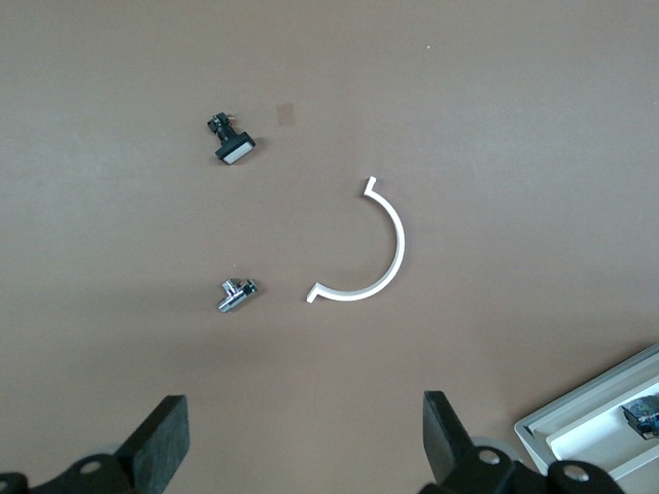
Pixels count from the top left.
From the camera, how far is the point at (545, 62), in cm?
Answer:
Roughly 54 cm.
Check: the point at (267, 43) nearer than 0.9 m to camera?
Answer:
Yes.
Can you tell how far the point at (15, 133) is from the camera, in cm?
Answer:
Roughly 55 cm.
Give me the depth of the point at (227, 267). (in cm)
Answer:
Roughly 57 cm.
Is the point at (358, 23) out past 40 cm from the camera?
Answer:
Yes.
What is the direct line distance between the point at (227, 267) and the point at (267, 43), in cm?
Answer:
Roughly 31 cm.
